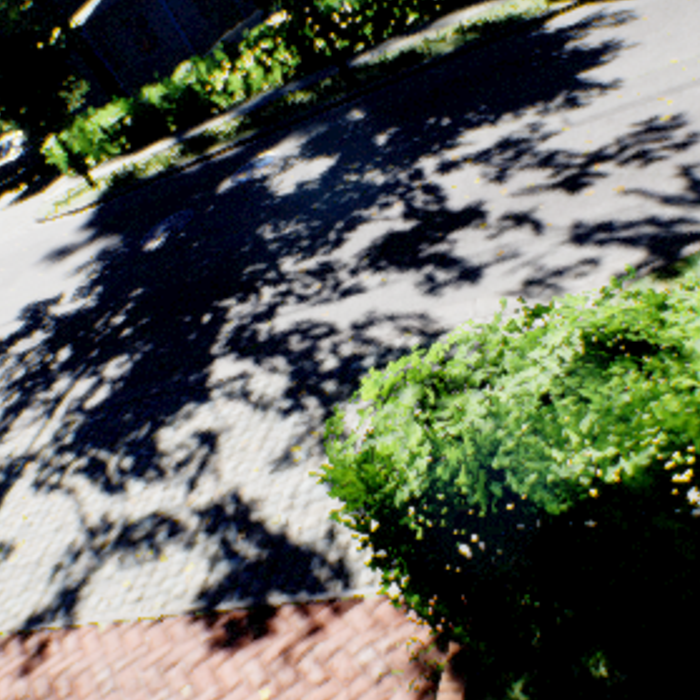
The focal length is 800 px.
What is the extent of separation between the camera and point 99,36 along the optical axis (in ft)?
107

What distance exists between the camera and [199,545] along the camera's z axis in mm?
7615

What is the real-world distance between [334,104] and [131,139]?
878cm

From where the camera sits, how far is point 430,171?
11780 millimetres

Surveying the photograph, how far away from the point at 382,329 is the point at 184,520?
288cm

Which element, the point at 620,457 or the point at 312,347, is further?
the point at 312,347

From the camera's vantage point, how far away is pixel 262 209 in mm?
14186

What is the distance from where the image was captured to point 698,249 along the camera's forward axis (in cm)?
712

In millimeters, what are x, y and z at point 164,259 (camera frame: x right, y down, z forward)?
(-3308, -1664, 14616)

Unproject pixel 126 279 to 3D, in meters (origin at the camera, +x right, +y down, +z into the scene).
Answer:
(-4.00, -1.31, 14.76)

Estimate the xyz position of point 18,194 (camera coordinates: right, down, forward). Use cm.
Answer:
(-1103, -529, 2740)

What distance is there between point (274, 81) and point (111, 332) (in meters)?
11.6

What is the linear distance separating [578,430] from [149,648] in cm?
448

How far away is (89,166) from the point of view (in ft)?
79.9

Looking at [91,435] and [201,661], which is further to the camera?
[91,435]

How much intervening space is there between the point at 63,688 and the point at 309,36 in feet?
55.1

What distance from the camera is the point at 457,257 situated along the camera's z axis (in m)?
9.39

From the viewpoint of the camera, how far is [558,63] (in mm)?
12691

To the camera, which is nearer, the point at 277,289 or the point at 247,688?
the point at 247,688

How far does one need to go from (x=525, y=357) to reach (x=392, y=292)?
504 cm

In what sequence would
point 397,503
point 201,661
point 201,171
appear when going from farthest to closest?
point 201,171 > point 201,661 > point 397,503

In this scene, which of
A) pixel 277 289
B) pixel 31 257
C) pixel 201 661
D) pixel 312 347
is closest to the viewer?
pixel 201 661

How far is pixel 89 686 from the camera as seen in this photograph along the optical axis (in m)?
6.88
